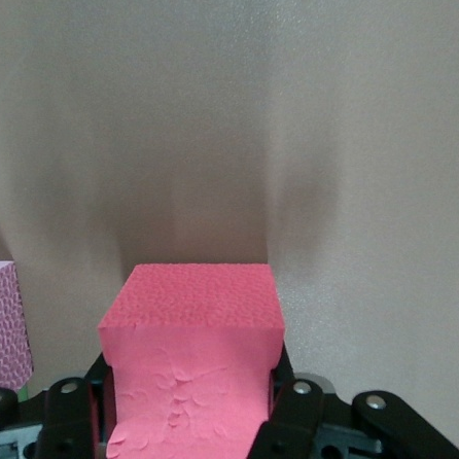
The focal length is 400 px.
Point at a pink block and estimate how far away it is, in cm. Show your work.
Location: (190, 330)
Opposite edges: (107, 361), (277, 361)
Size in the image = 277 − 107 = 170 px
Actual size ≈ 5.5 cm
Distance from the camera = focal length × actual size ÷ size in the image = 400 × 5.5 ÷ 170 = 12.9 cm
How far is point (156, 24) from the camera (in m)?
0.16
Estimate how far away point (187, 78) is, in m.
0.17
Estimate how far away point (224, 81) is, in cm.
16.8
